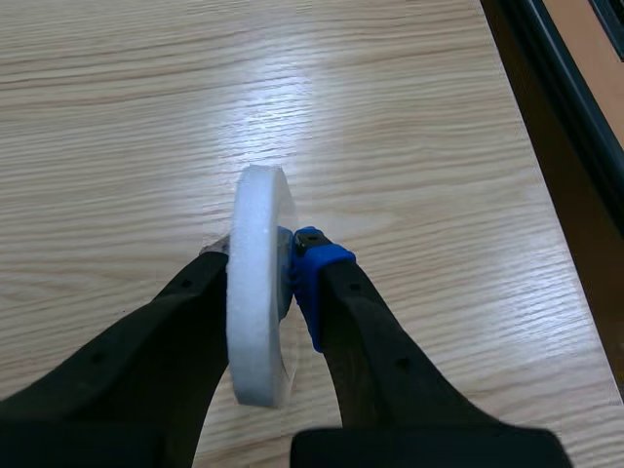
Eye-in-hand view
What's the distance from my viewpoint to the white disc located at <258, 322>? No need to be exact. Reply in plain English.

The white disc located at <258, 322> appears at a camera distance of 3 inches.

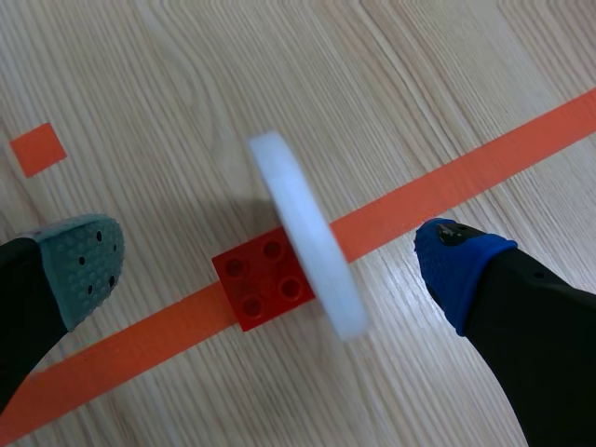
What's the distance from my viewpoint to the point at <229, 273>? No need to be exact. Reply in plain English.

The point at <229, 273> appears at a camera distance of 6 inches.

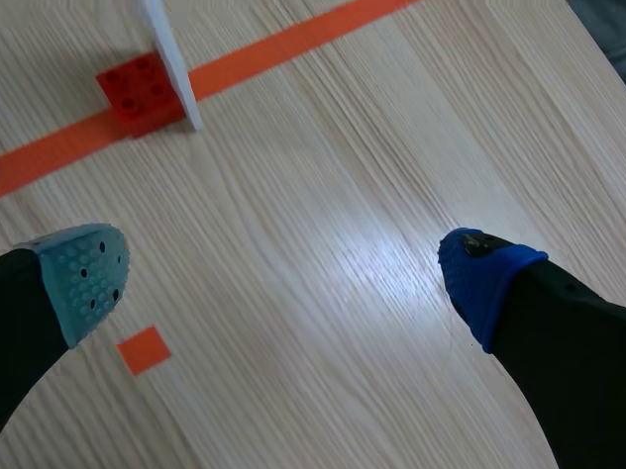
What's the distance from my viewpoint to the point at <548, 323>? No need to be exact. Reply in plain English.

The point at <548, 323> appears at a camera distance of 3 inches.

